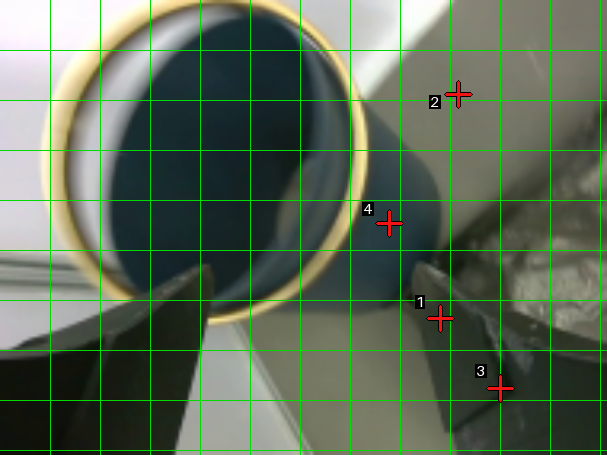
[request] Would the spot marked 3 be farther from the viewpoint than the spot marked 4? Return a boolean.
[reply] False
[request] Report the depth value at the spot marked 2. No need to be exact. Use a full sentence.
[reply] In camera coordinates, the spot marked 2 has a depth of 42 centimetres.
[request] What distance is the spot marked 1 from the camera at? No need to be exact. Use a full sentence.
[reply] The range from the camera to the spot marked 1 is 12 centimetres.
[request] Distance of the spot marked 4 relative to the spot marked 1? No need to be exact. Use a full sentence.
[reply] Taking depth into account, the spot marked 1 and the spot marked 4 are 19 centimetres apart.
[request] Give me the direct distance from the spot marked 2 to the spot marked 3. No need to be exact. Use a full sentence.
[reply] A straight line from the spot marked 2 to the spot marked 3 would be 41 centimetres long.
